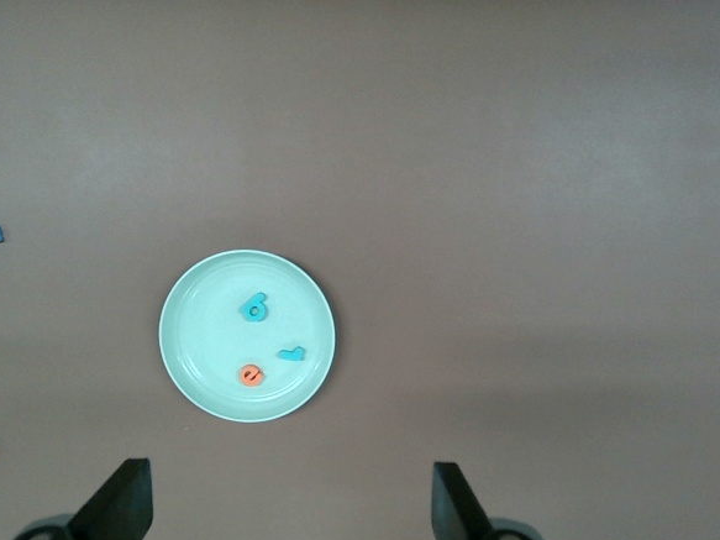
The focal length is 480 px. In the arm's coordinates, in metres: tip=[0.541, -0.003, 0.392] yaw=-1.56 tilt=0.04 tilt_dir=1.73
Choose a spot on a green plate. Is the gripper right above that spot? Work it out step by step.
Green plate: pixel (216, 333)
Where the gripper would land: (327, 311)
Gap right in the image: about -0.129 m
Gap up in the image: about -0.027 m
Image right, in the arm's axes = (cos(yaw), sin(yaw)) = (cos(-1.56), sin(-1.56)) = (0.011, -1.000)
Image up, in the arm's axes = (-sin(yaw), cos(yaw)) = (1.000, 0.011)
Move = gap right * image right + gap up * image up = -0.129 * (0.011, -1.000) + (-0.027) * (1.000, 0.011) = (-0.028, 0.129) m
New position = tip + move = (0.541, -0.003) + (-0.028, 0.129) = (0.513, 0.126) m
Length of the move = sqrt((-0.028)^2 + 0.129^2) = 0.132 m
Lined up (within 0.02 m)? 0.132 >= 0.02, so no
